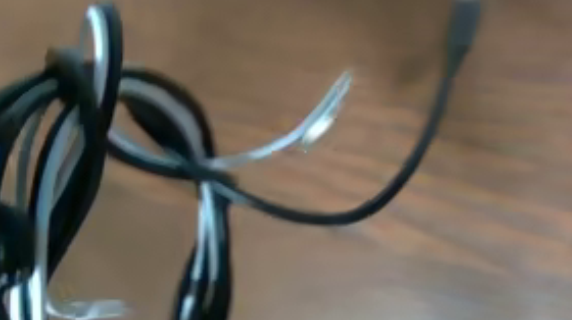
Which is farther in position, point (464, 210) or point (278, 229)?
point (278, 229)

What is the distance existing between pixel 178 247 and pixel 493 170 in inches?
7.68

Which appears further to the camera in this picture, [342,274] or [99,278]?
[99,278]

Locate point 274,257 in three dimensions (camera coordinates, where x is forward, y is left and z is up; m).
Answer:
(0.379, 0.007, -0.056)

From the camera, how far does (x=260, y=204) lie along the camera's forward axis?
0.381 m

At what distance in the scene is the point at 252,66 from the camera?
0.401m

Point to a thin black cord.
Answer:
[372,206]

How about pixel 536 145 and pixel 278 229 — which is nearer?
pixel 536 145

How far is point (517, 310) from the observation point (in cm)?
31.4

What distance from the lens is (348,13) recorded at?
0.374 m

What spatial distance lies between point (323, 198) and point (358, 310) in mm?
63

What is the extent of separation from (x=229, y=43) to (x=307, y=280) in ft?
0.500

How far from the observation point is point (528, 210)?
317 millimetres

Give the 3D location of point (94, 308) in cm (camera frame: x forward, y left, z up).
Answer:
(44.2, 13.1, -10.3)

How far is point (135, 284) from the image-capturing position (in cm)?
42.7

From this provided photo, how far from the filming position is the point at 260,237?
0.385 m

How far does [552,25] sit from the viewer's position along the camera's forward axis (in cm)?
32.2

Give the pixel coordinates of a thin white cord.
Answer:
[276, 143]

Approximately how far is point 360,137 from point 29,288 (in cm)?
24.7
